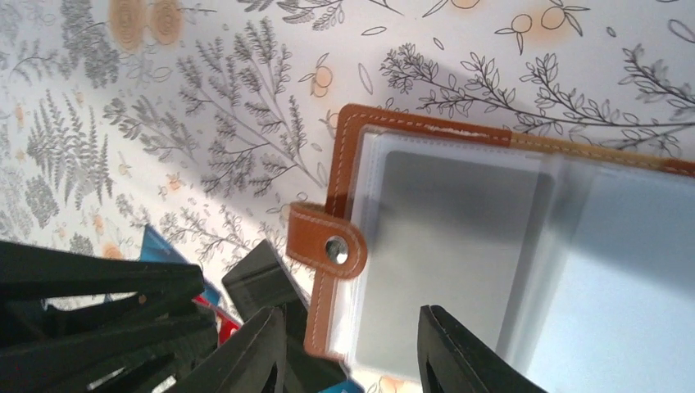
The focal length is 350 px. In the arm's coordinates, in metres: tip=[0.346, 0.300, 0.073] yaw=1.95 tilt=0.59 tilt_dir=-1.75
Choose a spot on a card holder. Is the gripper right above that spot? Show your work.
Card holder: pixel (481, 217)
Spot straight below the gripper: (406, 281)
Offset right in the picture: about 0.023 m
Offset up in the picture: about 0.024 m
Picture right, in the arm's axes = (cos(yaw), sin(yaw)) = (cos(1.95), sin(1.95)) = (-0.370, 0.929)
Picture up, in the arm's axes = (-sin(yaw), cos(yaw)) = (-0.929, -0.370)
Move = offset right * picture right + offset up * picture up = 0.023 * (-0.370, 0.929) + 0.024 * (-0.929, -0.370) = (-0.031, 0.012) m
New position = tip + move = (0.346, 0.300) + (-0.031, 0.012) = (0.315, 0.312) m
Length of the move = sqrt((-0.031)^2 + 0.012^2) = 0.033 m
Lined up (within 0.02 m)? 0.033 >= 0.02, so no
